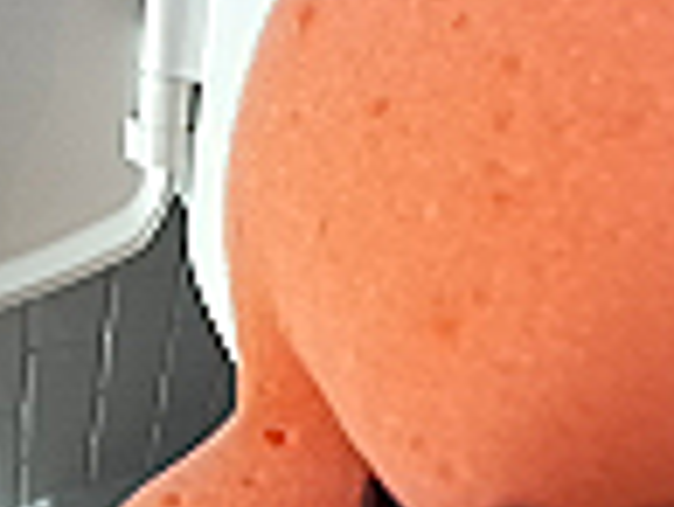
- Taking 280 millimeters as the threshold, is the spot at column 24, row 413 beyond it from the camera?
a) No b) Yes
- b
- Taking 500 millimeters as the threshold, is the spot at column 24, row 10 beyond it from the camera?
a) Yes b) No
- b
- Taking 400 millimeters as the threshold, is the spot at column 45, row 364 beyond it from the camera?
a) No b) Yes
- b
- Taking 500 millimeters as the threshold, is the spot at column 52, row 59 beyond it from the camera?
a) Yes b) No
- b
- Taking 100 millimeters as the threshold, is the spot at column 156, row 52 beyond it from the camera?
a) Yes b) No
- a
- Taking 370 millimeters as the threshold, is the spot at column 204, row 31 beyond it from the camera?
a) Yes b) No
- b
